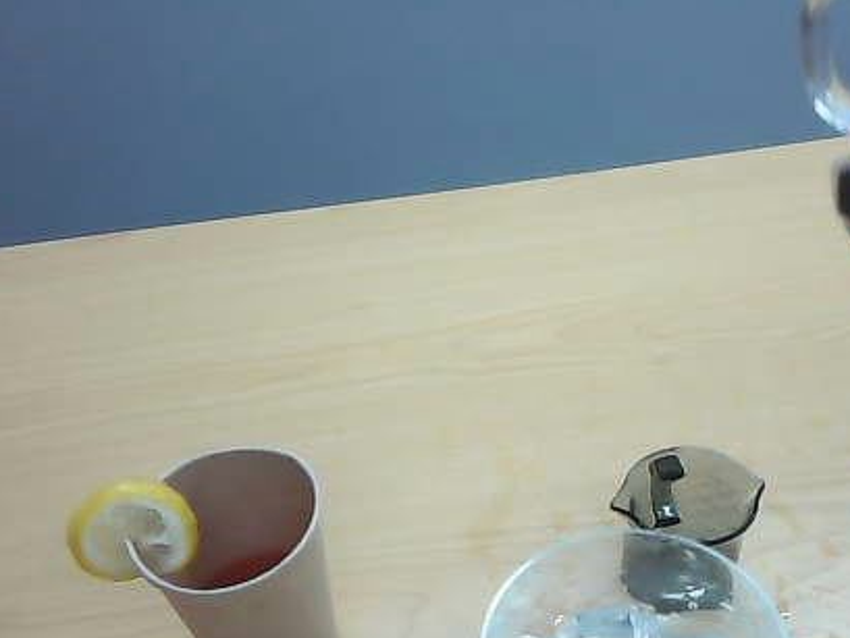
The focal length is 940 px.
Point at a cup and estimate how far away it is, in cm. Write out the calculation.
Location: (252, 593)
Edge pixels: (152, 583), (326, 565)
Span in pixels = √((326 - 152)² + (583 - 565)²) = 175 px
Physical span ≈ 6.6 cm
Distance = focal length × physical span / span in pixels = 940 × 6.6 / 175 = 35.5 cm
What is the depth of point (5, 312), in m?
0.633
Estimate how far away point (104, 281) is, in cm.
65.3
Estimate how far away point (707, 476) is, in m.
0.439
